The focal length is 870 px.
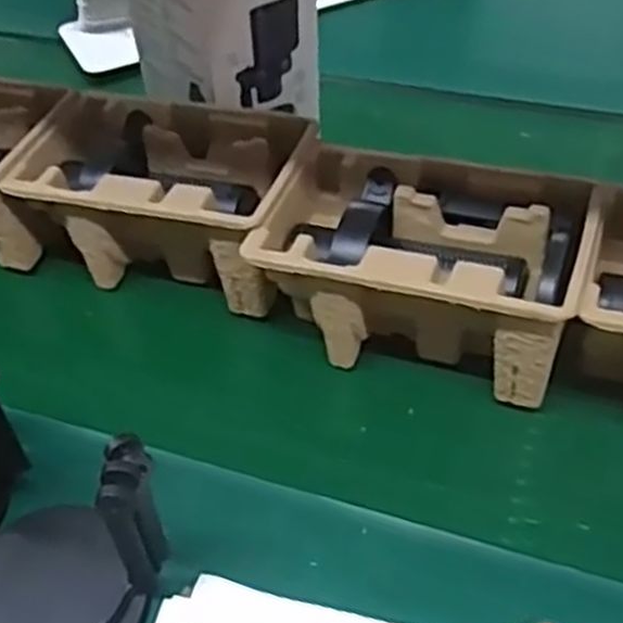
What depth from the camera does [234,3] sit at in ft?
2.41

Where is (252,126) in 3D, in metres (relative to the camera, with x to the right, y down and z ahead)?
(-0.049, -0.152, 0.716)

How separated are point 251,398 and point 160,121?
9.77 inches

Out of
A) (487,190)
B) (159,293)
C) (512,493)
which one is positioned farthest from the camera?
(159,293)

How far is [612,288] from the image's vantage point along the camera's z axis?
0.58 metres

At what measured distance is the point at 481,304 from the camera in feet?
1.80

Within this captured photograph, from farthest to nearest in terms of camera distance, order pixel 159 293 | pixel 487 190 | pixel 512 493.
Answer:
pixel 159 293, pixel 487 190, pixel 512 493

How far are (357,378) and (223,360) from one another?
126mm

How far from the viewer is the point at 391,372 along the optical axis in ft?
2.16

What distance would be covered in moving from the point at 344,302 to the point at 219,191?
0.14 meters

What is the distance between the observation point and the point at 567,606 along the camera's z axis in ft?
1.67

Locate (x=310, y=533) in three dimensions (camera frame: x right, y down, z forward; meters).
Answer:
(-0.001, 0.143, 0.554)

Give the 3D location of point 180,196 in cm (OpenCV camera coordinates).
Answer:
(-9.8, -8.5, 64.6)

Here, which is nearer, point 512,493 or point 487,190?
point 512,493

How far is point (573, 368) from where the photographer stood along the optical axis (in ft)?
2.08

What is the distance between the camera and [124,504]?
45.5cm

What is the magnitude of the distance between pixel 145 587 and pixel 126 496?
9.4 cm

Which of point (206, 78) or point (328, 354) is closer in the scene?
point (328, 354)

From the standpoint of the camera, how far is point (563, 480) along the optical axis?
0.60 meters

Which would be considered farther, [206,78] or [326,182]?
[206,78]

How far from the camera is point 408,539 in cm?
54.6

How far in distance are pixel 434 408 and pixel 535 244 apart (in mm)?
137

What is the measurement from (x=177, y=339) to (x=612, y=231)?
14.06 inches
